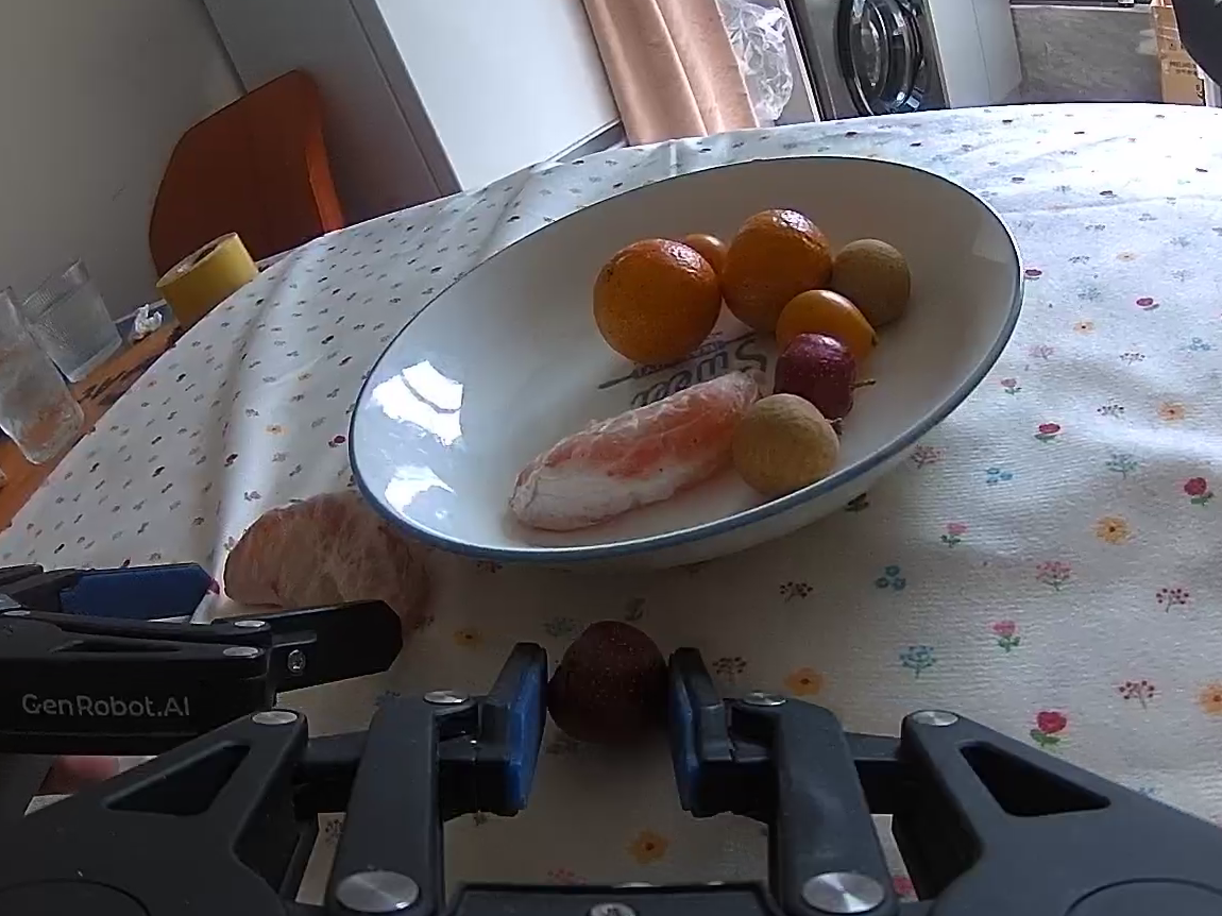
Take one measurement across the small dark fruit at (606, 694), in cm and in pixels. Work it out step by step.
True size ≈ 2.2 cm
Opposite edges: (601, 743), (615, 621)
Size in the image = sqrt((615 - 601)^2 + (743 - 621)^2) = 123 px
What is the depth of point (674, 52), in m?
1.118
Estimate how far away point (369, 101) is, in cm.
100.9
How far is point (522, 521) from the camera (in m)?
0.217
